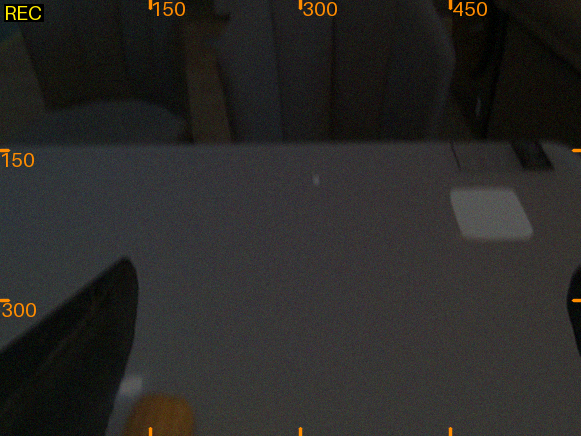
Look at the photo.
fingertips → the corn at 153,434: 14.0 inches
